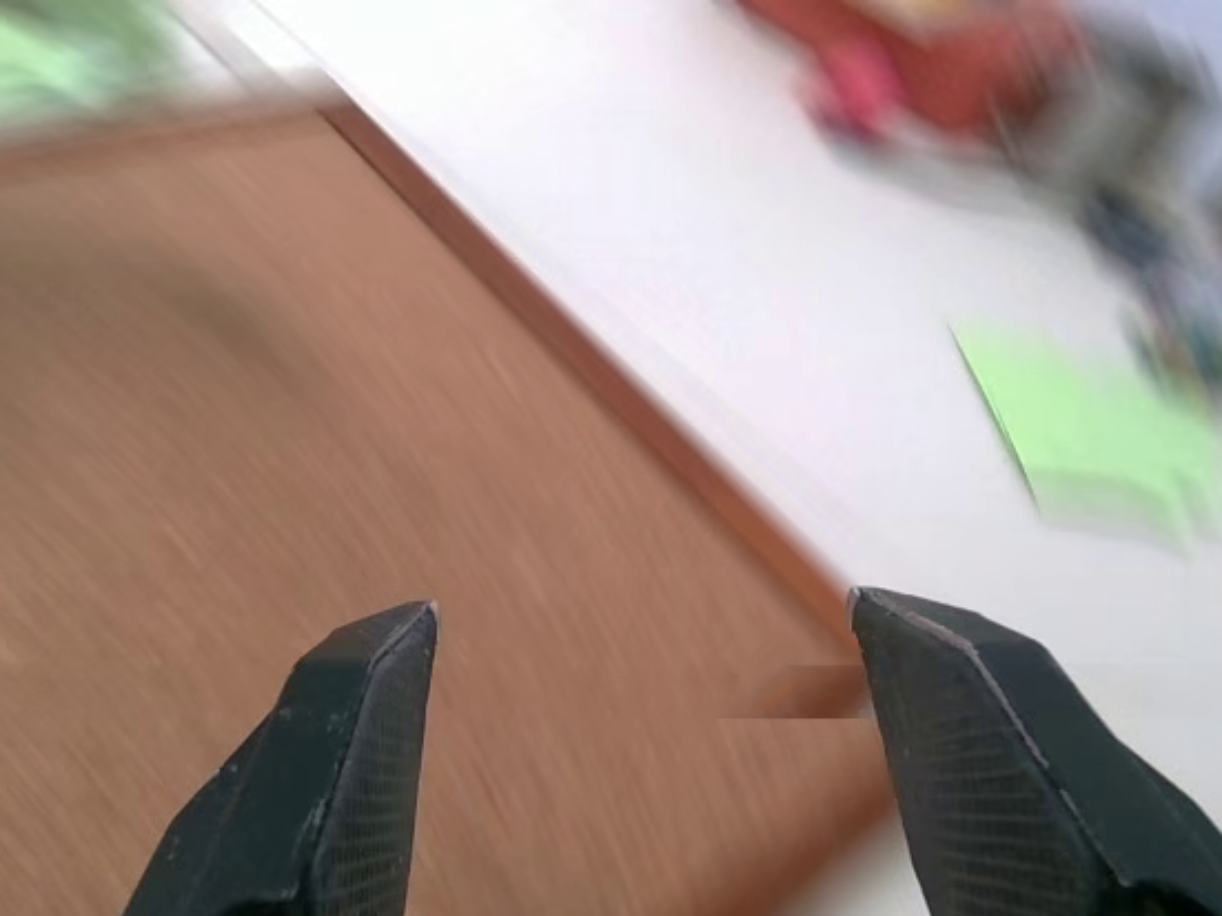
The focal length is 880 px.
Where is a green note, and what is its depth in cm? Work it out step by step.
Pixel: (1110, 444)
Endpoints: (987, 403), (1219, 490)
Span in pixels = sqrt((1219 - 987)**2 + (490 - 403)**2) = 248 px
Real span ~ 9.5 cm
Distance = focal length * real span / span in pixels = 880 * 9.5 / 248 = 33.7 cm
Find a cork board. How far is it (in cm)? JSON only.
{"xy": [202, 411], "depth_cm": 25.4}
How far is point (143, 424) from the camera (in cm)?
24.8
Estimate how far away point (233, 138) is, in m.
0.343
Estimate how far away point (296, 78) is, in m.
0.379
